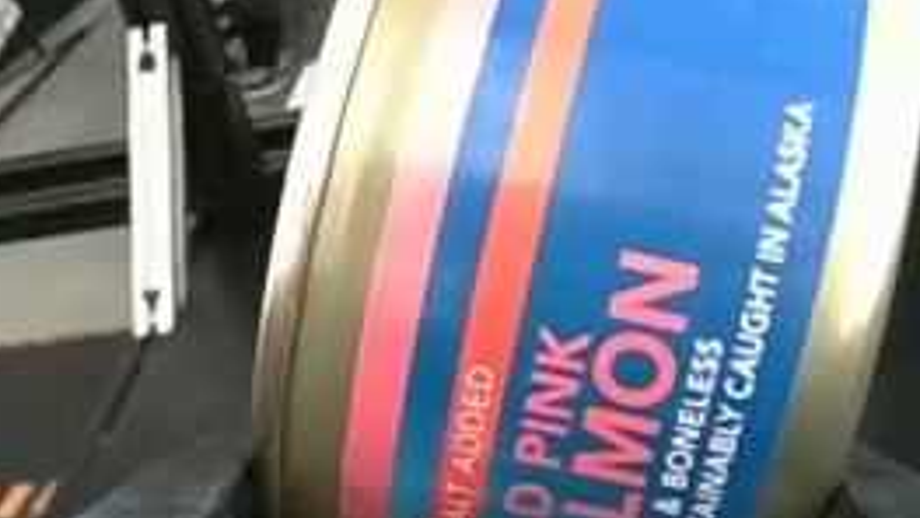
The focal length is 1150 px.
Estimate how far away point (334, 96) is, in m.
0.087
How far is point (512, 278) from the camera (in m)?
0.085
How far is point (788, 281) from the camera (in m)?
0.084
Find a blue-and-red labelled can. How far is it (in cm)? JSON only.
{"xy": [603, 169], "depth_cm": 8.4}
